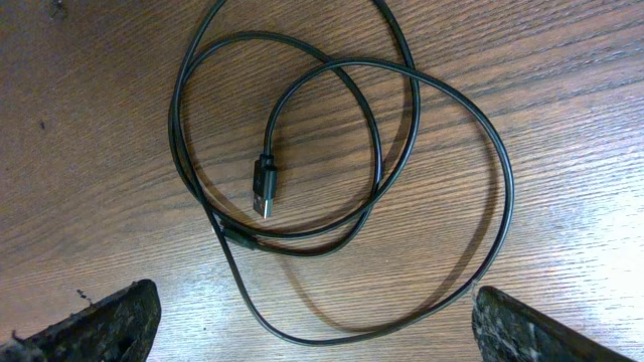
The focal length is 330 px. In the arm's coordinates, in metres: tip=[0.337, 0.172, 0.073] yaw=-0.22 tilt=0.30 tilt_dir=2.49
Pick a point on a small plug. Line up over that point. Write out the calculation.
Small plug: pixel (265, 175)
Spot straight below the gripper: (360, 206)
Gap right in the image ≈ -0.050 m
Gap up in the image ≈ 0.013 m
Image right, in the arm's axes = (cos(yaw), sin(yaw)) = (cos(-0.22), sin(-0.22)) = (0.976, -0.218)
Image up, in the arm's axes = (-sin(yaw), cos(yaw)) = (0.218, 0.976)
Move = gap right * image right + gap up * image up = -0.050 * (0.976, -0.218) + 0.013 * (0.218, 0.976) = (-0.046, 0.024) m
New position = tip + move = (0.337, 0.172) + (-0.046, 0.024) = (0.291, 0.196) m
Distance to move = sqrt((-0.046)^2 + 0.024^2) = 0.052 m
Lined up already (within 0.02 m)? 0.052 >= 0.02, so no
